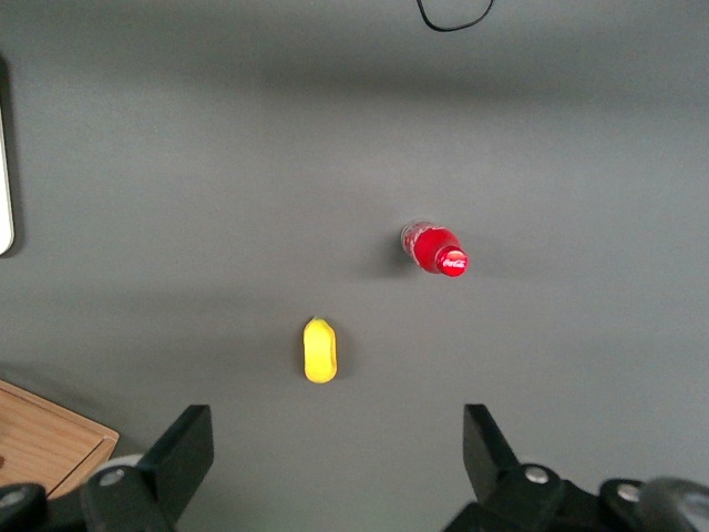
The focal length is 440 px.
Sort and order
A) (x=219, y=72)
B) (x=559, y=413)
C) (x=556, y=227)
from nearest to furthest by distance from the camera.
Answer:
(x=219, y=72), (x=556, y=227), (x=559, y=413)

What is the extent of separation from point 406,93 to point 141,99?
333mm

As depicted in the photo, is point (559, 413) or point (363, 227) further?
point (559, 413)

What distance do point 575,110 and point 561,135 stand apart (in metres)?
0.036

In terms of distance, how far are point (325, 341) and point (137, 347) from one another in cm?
26.6

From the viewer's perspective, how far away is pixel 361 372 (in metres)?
0.633

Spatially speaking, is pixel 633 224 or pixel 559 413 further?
pixel 559 413

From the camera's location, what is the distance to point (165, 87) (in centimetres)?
55.0

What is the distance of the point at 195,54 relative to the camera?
544 millimetres

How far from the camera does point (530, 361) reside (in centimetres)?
64.6

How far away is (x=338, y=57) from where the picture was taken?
0.553 m

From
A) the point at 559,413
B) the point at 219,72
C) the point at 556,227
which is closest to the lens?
the point at 219,72

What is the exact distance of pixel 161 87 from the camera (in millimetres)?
550

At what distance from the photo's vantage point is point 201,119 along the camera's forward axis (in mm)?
560

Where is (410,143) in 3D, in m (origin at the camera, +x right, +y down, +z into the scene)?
(0.065, -0.158, 0.581)

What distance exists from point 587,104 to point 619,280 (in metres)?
0.249

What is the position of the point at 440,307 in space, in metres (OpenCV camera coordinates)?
(0.111, 0.063, 0.618)

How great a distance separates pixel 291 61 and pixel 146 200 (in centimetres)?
25.8

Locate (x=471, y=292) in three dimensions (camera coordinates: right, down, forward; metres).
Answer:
(0.154, 0.041, 0.617)

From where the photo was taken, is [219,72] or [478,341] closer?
[219,72]

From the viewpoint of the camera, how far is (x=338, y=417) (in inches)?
25.40

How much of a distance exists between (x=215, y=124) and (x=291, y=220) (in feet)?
0.503

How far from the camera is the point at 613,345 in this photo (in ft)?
2.131
